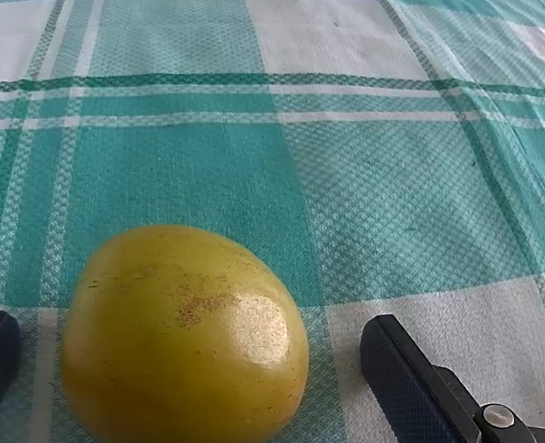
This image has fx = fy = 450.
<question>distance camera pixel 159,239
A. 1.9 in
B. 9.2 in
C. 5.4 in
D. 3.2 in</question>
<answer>D</answer>
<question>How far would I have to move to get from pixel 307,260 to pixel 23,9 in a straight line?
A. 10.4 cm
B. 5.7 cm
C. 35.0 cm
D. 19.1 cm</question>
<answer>D</answer>
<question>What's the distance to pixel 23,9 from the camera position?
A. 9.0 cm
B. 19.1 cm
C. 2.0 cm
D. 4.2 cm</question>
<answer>B</answer>
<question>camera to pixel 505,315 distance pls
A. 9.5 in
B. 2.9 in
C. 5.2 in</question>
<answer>C</answer>
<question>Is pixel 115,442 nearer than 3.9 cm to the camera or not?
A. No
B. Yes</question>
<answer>A</answer>
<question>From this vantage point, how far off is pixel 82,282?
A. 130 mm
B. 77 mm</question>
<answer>B</answer>
